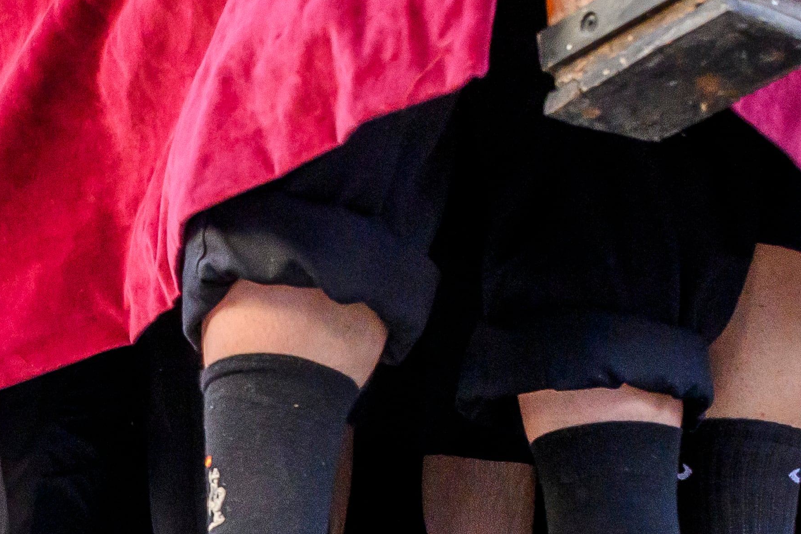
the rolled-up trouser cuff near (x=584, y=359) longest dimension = 164 mm.
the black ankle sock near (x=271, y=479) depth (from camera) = 1123 mm.
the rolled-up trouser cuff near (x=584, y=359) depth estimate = 1199 mm.
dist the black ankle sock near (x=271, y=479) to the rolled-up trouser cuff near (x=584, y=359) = 234 mm.
